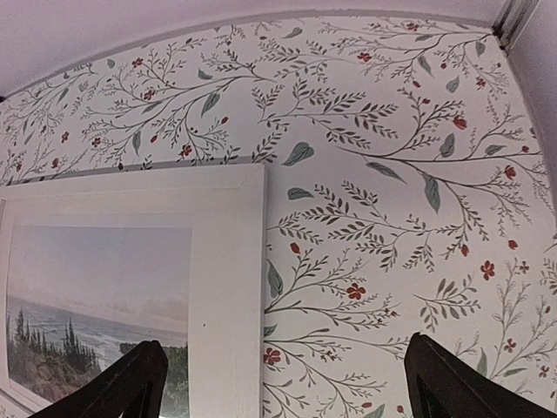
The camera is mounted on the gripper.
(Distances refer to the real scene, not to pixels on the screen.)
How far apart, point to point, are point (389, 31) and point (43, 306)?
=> 21.4 inches
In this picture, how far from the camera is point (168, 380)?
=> 9.0 inches
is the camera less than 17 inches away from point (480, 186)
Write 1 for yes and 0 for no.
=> 1
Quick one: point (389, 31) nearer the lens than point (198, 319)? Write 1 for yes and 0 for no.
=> 0
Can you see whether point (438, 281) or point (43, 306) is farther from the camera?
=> Point (43, 306)
